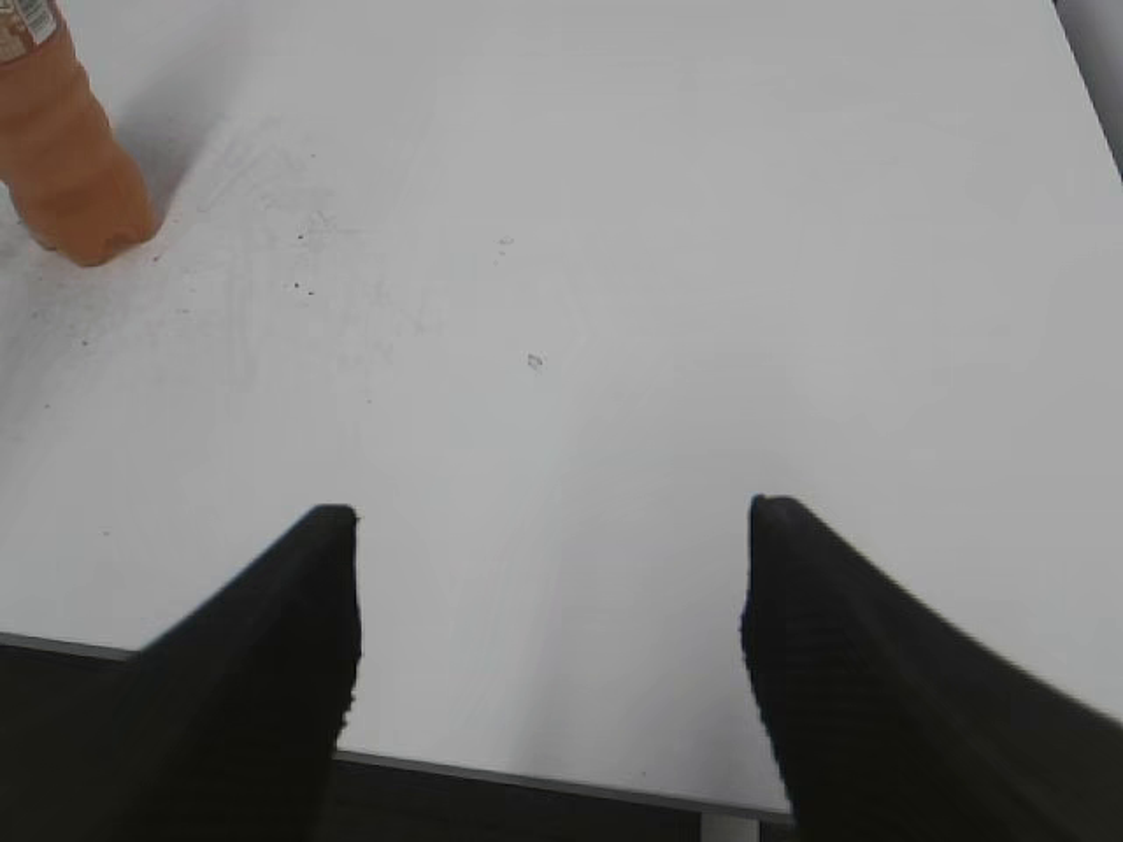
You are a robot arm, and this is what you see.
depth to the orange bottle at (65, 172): 41.2 cm.
